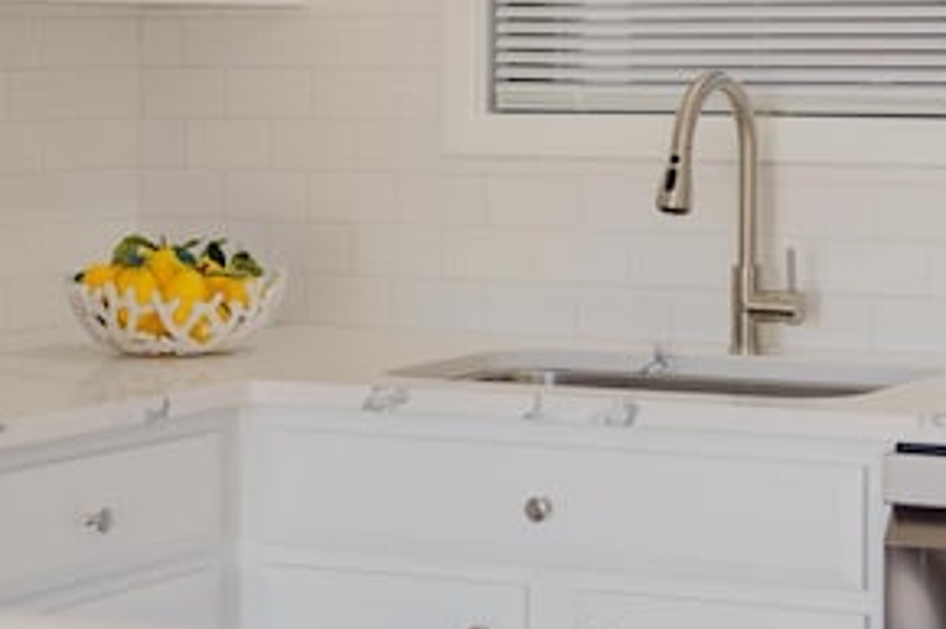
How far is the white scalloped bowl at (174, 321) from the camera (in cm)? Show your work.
Endpoints: (69, 303), (280, 297)
Actual size ≈ 30.6 cm
Size in the image = sqrt((280 - 69)^2 + (303 - 297)^2) = 211 px
Focal length ≈ 2790 px
Distance = focal length * actual size / size in the image = 2790 * 30.6 / 211 = 404.6 cm
